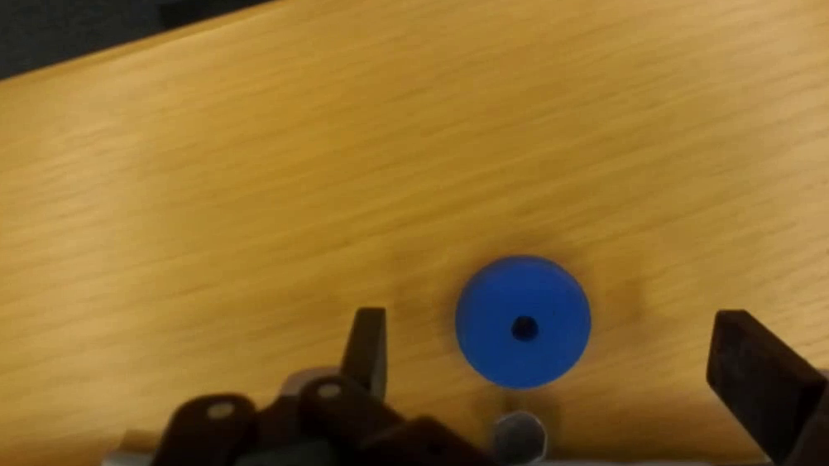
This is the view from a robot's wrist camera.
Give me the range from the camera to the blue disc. 170mm.
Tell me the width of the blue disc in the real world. 38mm.
